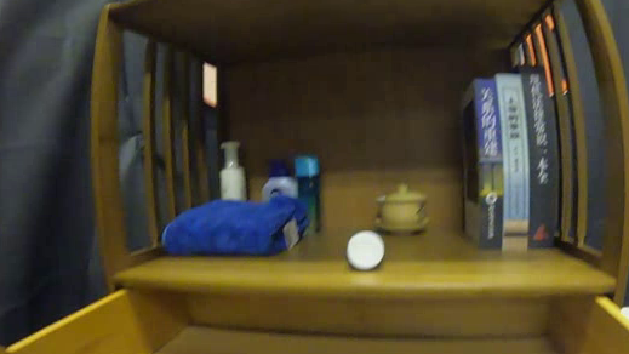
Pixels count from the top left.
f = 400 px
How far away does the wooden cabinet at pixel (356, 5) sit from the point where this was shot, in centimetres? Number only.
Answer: 42
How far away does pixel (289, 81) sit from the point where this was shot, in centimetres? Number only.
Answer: 60
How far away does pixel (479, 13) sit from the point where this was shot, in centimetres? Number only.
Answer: 41
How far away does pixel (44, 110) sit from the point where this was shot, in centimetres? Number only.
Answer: 74
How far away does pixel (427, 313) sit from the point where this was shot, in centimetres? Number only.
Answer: 40
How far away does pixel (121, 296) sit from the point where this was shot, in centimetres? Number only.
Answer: 36
